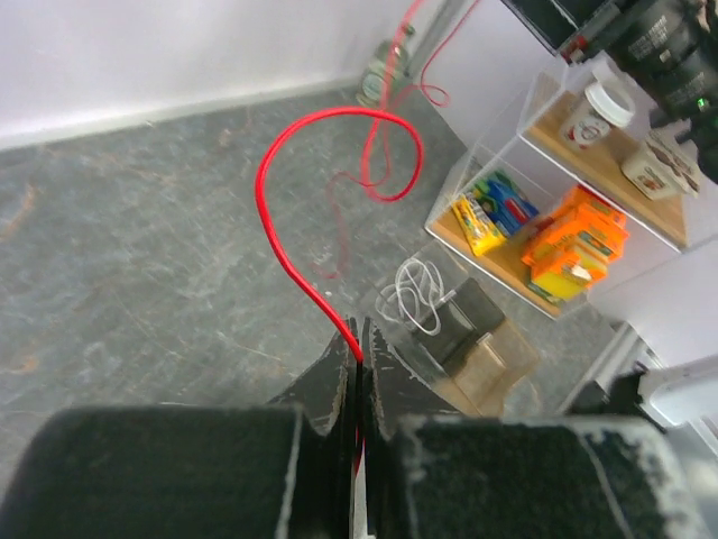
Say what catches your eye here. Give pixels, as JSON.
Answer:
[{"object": "red wire", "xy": [264, 208]}]

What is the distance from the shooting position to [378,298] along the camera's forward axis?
0.664 m

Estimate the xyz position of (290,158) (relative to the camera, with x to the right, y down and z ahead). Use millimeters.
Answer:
(-125, -183, 722)

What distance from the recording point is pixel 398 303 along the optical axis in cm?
67.2

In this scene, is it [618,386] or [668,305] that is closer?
[618,386]

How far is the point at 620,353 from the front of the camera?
2.788 ft

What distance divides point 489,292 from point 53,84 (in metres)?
0.702

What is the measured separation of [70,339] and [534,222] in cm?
76.4

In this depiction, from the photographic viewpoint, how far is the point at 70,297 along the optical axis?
0.487 meters

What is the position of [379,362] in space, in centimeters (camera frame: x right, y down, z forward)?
(0.3, 2.1, 10.3)

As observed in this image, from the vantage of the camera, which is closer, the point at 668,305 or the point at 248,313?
the point at 248,313

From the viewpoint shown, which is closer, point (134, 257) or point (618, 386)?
point (134, 257)

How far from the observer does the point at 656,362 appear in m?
0.885

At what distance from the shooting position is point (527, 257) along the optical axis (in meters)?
0.820

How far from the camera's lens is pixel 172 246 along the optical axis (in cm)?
56.6

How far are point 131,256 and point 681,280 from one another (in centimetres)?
91.2

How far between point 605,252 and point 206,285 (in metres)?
0.636

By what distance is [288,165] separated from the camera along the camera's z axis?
71.4 centimetres
